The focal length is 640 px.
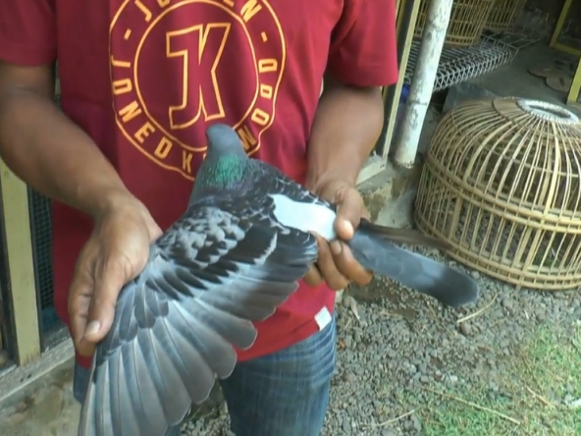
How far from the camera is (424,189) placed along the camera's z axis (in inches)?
106

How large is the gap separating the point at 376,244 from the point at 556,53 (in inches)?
146

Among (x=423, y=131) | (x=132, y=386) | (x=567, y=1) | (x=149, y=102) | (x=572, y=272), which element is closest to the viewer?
(x=132, y=386)

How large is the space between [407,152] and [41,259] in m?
1.55

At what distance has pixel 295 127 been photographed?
0.91 metres

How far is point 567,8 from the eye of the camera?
3.91 metres

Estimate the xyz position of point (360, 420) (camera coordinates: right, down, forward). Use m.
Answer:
(0.21, 0.59, 1.87)

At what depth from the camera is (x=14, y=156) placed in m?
0.83

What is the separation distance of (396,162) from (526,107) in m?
0.56

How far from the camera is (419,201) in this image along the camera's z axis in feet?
8.98

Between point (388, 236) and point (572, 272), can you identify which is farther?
point (572, 272)

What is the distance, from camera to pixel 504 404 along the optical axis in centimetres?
199

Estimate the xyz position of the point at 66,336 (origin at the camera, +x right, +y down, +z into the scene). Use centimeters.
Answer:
(-57, 30, 167)

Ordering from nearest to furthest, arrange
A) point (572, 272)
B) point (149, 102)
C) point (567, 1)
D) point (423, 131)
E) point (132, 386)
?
point (132, 386) < point (149, 102) < point (572, 272) < point (423, 131) < point (567, 1)

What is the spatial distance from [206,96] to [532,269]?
1.99 metres

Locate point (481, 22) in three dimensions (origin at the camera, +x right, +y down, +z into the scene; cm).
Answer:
(89, -91, 296)

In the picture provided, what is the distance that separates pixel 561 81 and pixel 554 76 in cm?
6

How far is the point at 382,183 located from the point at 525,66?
5.93 feet

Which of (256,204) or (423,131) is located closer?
(256,204)

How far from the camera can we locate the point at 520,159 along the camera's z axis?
93.3 inches

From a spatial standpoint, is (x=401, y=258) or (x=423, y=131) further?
(x=423, y=131)

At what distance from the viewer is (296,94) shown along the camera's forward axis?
0.88 m

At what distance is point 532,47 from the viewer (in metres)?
4.00
